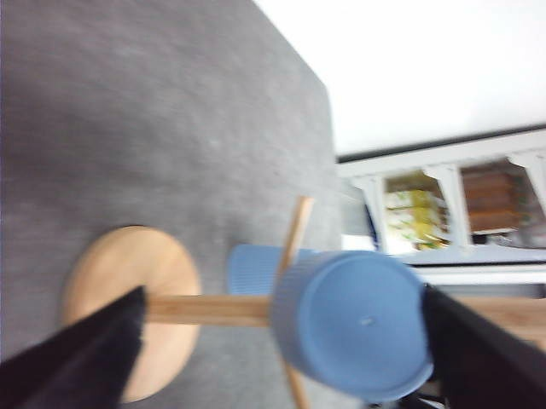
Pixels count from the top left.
farther from viewpoint pixel (382, 287) vs pixel (153, 169) - pixel (153, 169)
farther from viewpoint pixel (71, 374) vs pixel (523, 132) - pixel (523, 132)
farther from viewpoint pixel (281, 90) vs pixel (320, 118) - pixel (320, 118)
